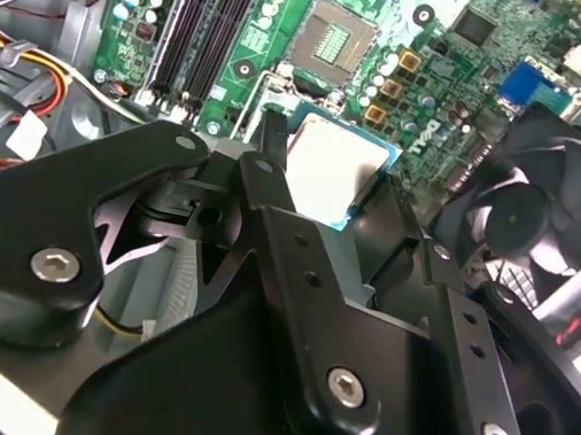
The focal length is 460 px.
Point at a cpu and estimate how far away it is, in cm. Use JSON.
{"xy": [333, 161], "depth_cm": 14.8}
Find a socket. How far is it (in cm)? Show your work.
Position in the image: (333, 35)
Edge pixels: (314, 74), (350, 12)
Size in pixels = sqrt((350 - 314)**2 + (74 - 12)**2) = 72 px
True size ~ 3.9 cm
Depth = focal length * true size / size in pixels = 460 * 3.9 / 72 = 24.9 cm
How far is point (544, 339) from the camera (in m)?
0.107
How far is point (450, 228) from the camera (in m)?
0.254
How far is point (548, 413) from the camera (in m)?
0.093
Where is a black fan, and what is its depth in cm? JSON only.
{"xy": [536, 228], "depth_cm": 19.7}
